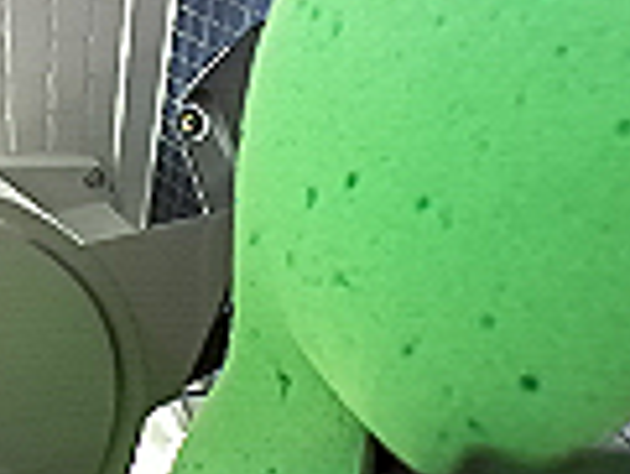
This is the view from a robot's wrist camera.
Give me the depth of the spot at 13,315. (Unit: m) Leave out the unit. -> 0.145
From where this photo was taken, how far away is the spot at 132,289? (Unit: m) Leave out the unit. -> 0.201
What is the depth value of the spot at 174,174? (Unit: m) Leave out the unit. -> 1.164
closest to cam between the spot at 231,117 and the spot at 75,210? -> spot at 231,117
